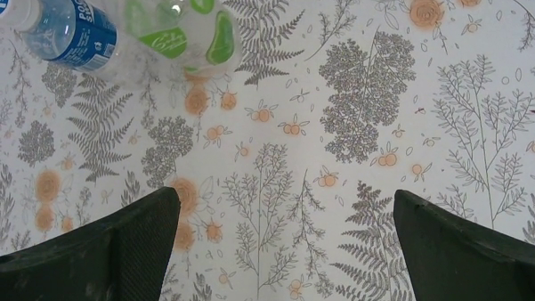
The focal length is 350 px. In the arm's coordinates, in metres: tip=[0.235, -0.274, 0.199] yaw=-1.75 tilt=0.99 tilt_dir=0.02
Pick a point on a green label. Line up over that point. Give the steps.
Green label: at (222, 46)
Going straight down, the gripper lands at: (347, 189)
Offset right in the image: about -0.095 m
Offset up in the image: about 0.125 m
Image right, in the arm's axes = (cos(yaw), sin(yaw)) = (cos(-1.75), sin(-1.75)) = (-0.178, -0.984)
Image up, in the arm's axes = (-sin(yaw), cos(yaw)) = (0.984, -0.178)
Move = offset right * image right + offset up * image up = -0.095 * (-0.178, -0.984) + 0.125 * (0.984, -0.178) = (0.140, 0.071) m
New position = tip + move = (0.235, -0.274) + (0.140, 0.071) = (0.375, -0.203) m
Length of the move = sqrt(0.140^2 + 0.071^2) = 0.157 m
Lined up already (within 0.02 m)? 0.157 >= 0.02, so no
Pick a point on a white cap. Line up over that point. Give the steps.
White cap: at (20, 8)
Going straight down, the gripper lands at: (347, 189)
Offset right in the image: about -0.222 m
Offset up in the image: about 0.140 m
Image right, in the arm's axes = (cos(yaw), sin(yaw)) = (cos(-1.75), sin(-1.75)) = (-0.178, -0.984)
Image up, in the arm's axes = (-sin(yaw), cos(yaw)) = (0.984, -0.178)
Move = offset right * image right + offset up * image up = -0.222 * (-0.178, -0.984) + 0.140 * (0.984, -0.178) = (0.177, 0.194) m
New position = tip + move = (0.235, -0.274) + (0.177, 0.194) = (0.412, -0.080) m
Length of the move = sqrt(0.177^2 + 0.194^2) = 0.263 m
Lined up already (within 0.02 m)? 0.263 >= 0.02, so no
